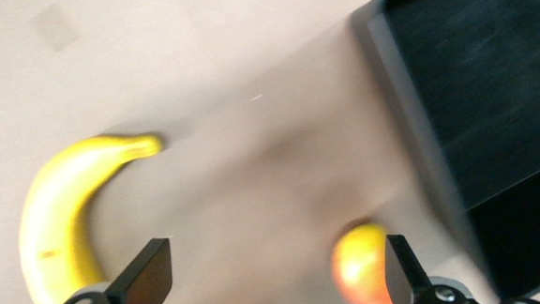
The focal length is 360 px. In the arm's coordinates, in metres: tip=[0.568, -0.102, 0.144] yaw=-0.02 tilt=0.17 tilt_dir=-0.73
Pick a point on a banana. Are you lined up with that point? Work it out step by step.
Banana: pixel (59, 263)
Spot straight below the gripper: (268, 144)
Gap right in the image ≈ -0.162 m
Gap up in the image ≈ -0.072 m
Image right, in the arm's axes = (cos(yaw), sin(yaw)) = (cos(-0.02), sin(-0.02)) = (1.000, -0.020)
Image up, in the arm's axes = (-sin(yaw), cos(yaw)) = (0.020, 1.000)
Move = gap right × image right + gap up × image up = -0.162 × (1.000, -0.020) + (-0.072) × (0.020, 1.000) = (-0.163, -0.069) m
Goal = tip + move = (0.568, -0.102) + (-0.163, -0.069) = (0.405, -0.171) m
Distance to move = √((-0.163)² + (-0.069)²) = 0.177 m
Lined up (within 0.02 m)? 0.177 ≥ 0.02, so no
